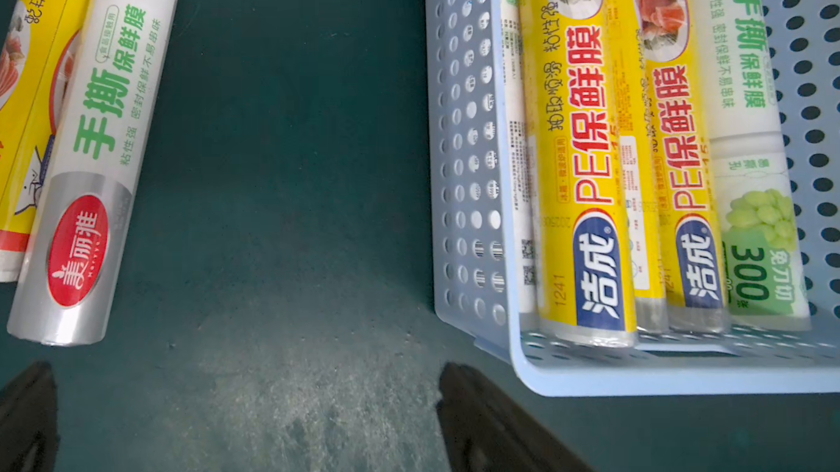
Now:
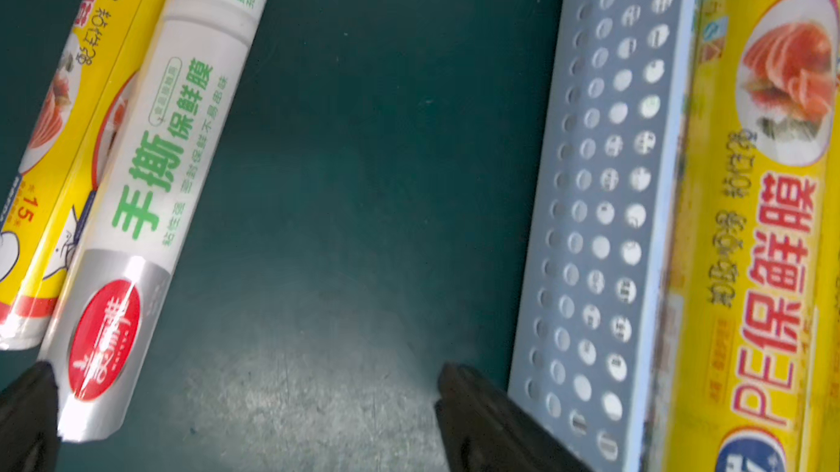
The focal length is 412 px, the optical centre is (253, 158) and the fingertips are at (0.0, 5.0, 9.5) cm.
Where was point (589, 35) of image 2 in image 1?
out of view
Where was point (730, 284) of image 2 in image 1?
[560, 112]
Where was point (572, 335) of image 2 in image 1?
[464, 186]
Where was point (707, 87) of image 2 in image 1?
out of view
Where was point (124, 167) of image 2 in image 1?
[78, 101]
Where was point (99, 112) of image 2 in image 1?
[50, 64]
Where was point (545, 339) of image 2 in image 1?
[450, 201]
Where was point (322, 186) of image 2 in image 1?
[254, 112]
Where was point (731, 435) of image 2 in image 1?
[579, 220]
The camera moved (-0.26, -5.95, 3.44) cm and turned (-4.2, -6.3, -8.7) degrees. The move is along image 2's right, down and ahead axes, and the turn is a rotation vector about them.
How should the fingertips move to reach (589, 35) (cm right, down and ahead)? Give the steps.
Same point in image 1: out of view, so can't triangulate
Depth by eye ≈ 21.8 cm
Right of the camera ≈ 17.8 cm
Down from the camera ≈ -6.1 cm
From the fingertips = (right, down, depth) - fingertips = (17.8, -6.1, 21.8) - (0.0, 5.0, 9.5) = (17.8, -11.1, 12.3) cm
Between the fingers? no
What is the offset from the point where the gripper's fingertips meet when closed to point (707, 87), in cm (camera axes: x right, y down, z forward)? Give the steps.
Same point in image 1: out of view, so can't triangulate
Depth by eye ≈ 18.8 cm
Right of the camera ≈ 20.8 cm
Down from the camera ≈ -3.0 cm
From the fingertips = (right, down, depth) - fingertips = (20.8, -3.0, 18.8) - (0.0, 5.0, 9.5) = (20.8, -8.0, 9.3) cm
Between the fingers? no
